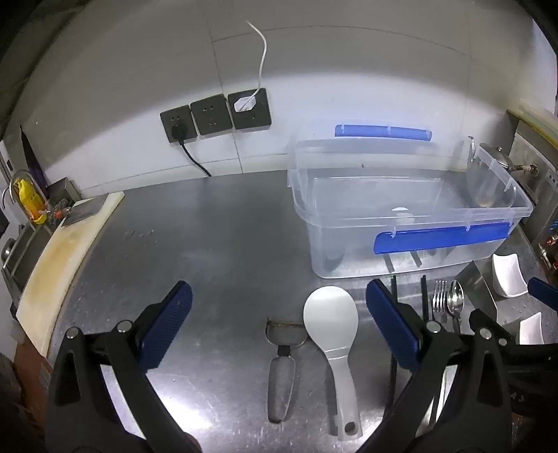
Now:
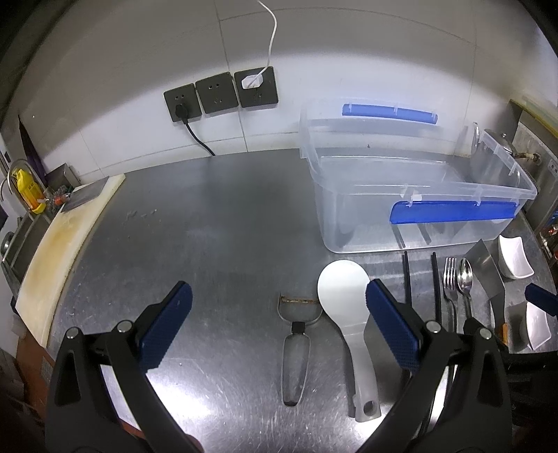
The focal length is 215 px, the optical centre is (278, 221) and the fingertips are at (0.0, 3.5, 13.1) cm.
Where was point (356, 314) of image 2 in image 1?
[341, 339]
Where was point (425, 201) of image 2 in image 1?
[410, 230]
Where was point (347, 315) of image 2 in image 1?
[331, 340]
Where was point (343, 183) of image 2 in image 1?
[328, 216]
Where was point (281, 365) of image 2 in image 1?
[266, 385]
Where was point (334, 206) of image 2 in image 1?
[320, 238]
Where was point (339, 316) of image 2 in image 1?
[324, 341]
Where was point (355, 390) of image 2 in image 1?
[337, 411]
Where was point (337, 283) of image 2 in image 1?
[323, 309]
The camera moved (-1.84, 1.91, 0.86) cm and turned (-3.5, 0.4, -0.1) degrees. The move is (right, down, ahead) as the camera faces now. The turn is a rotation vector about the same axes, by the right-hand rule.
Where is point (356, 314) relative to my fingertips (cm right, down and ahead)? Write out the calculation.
In image 1: (341, 339)
Lens distortion: large, but it mostly cancels out here
With the camera's turn undone = (341, 339) rotated by (3.5, -0.4, 0.1) degrees = (337, 322)
Shift in x = 337 − 356 = -19 px
Pixels from centre = 337 − 278 = 59 px
Depth = (focal length × move right − pixels from centre × move ahead) ÷ shift = (215 × (-1.84) − 59 × 0.86) ÷ (-19) = (-395.6 − 50.74) ÷ (-19) = -446.34 ÷ (-19) = 23.5 cm
Right of the camera ≈ 9.6 cm
Down from the camera ≈ 11.5 cm
Offset = (right, down, depth) − fingertips = (9.6, 11.5, 23.5) − (0.0, 3.5, 13.1) = (9.6, 8.0, 10.4) cm
If I closed now, would that point be between the fingertips? no
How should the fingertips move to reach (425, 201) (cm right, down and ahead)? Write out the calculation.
In image 1: (410, 230)
Lens distortion: too large to triangulate
Depth ≈ 18.6 cm
Right of the camera ≈ 15.4 cm
Down from the camera ≈ -2.2 cm
Offset = (right, down, depth) − fingertips = (15.4, -2.2, 18.6) − (0.0, 3.5, 13.1) = (15.4, -5.7, 5.5) cm
If I closed now, would that point be between the fingertips? no
